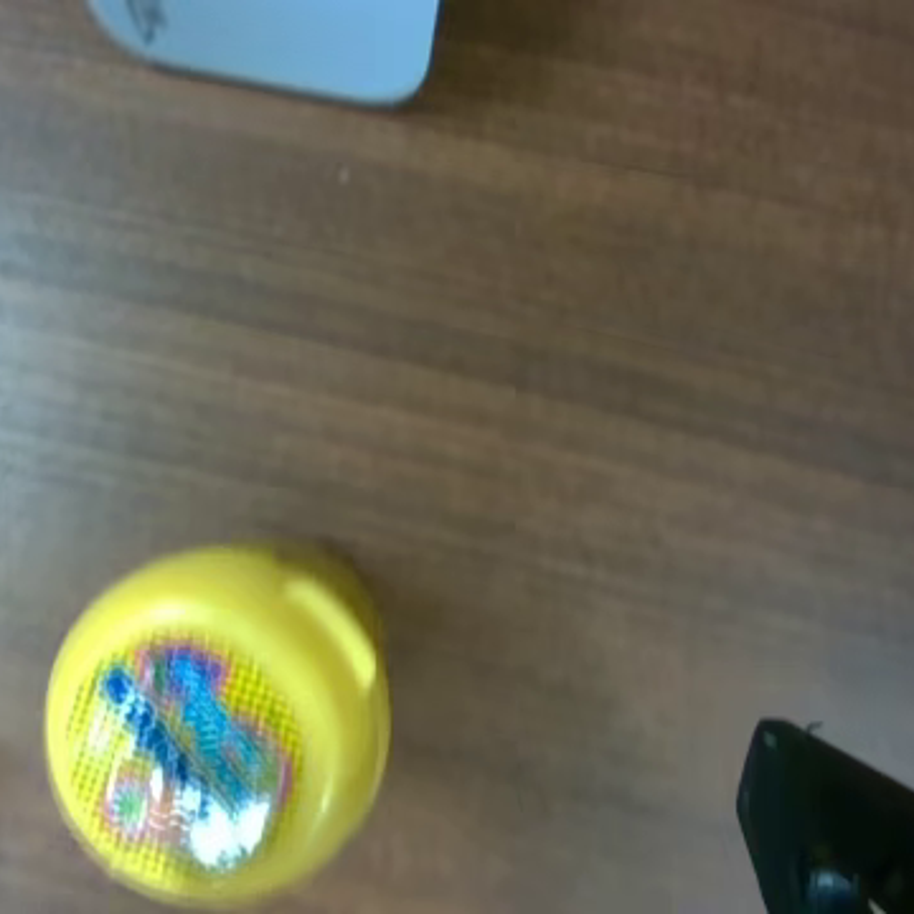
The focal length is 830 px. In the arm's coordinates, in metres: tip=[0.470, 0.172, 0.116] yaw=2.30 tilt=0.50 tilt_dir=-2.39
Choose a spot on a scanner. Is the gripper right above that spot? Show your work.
Scanner: at (278, 36)
Spot straight below the gripper: (346, 696)
Error right in the image ≈ -0.018 m
Error up in the image ≈ 0.143 m
Image right, in the arm's axes = (cos(yaw), sin(yaw)) = (cos(2.30), sin(2.30)) = (-0.666, 0.746)
Image up, in the arm's axes = (-sin(yaw), cos(yaw)) = (-0.746, -0.666)
Move = error right × image right + error up × image up = -0.018 × (-0.666, 0.746) + 0.143 × (-0.746, -0.666) = (-0.095, -0.109) m
Target = tip + move = (0.470, 0.172) + (-0.095, -0.109) = (0.375, 0.063) m
Distance to move = √((-0.095)² + (-0.109)²) = 0.145 m
Lined up (within 0.02 m)? 0.145 ≥ 0.02, so no
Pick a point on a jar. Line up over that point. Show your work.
Jar: at (217, 722)
Spot straight below the gripper: (346, 696)
Error right in the image ≈ -0.020 m
Error up in the image ≈ -0.004 m
Image right, in the arm's axes = (cos(yaw), sin(yaw)) = (cos(2.30), sin(2.30)) = (-0.666, 0.746)
Image up, in the arm's axes = (-sin(yaw), cos(yaw)) = (-0.746, -0.666)
Move = error right × image right + error up × image up = -0.020 × (-0.666, 0.746) + (-0.004) × (-0.746, -0.666) = (0.016, -0.012) m
Target = tip + move = (0.470, 0.172) + (0.016, -0.012) = (0.486, 0.160) m
Distance to move = √(0.016² + (-0.012)²) = 0.02000 m
Lined up before moving (within 0.02 m)? 0.02000 ≥ 0.02, so no
